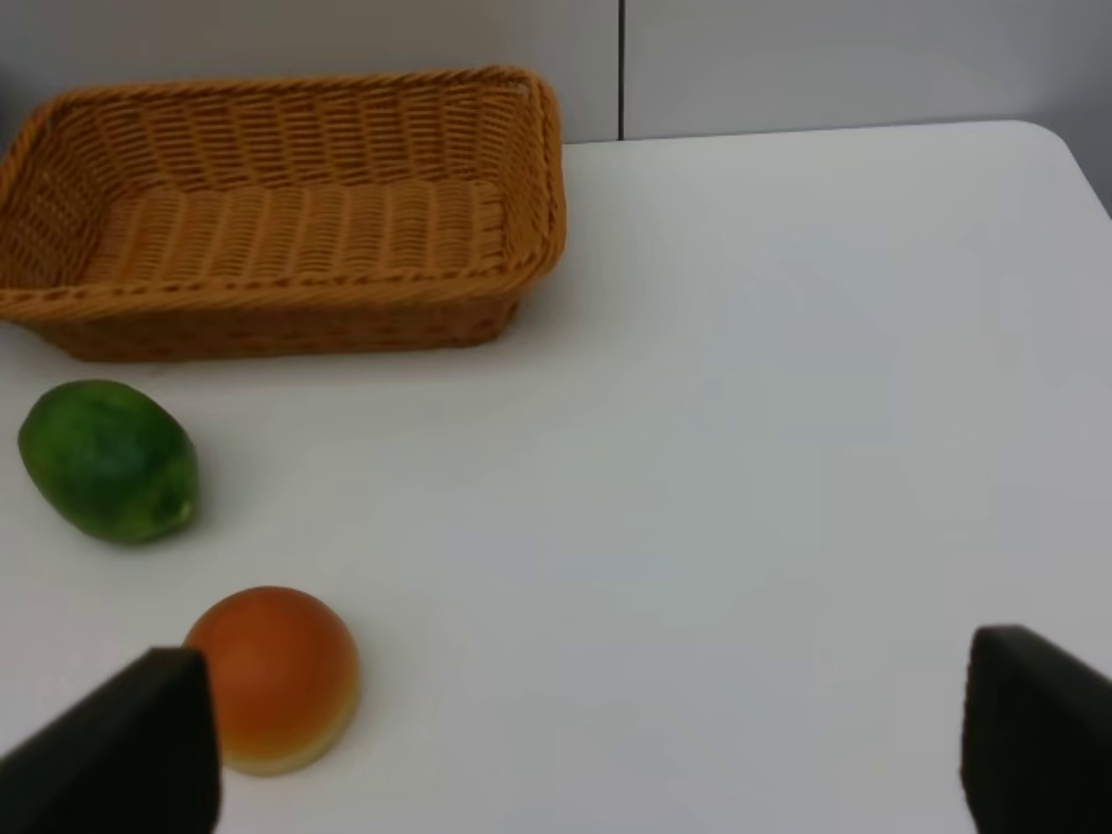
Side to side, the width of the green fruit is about 0.081 m.
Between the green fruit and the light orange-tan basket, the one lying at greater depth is the light orange-tan basket.
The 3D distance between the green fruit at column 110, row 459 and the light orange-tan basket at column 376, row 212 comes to 0.255 m.
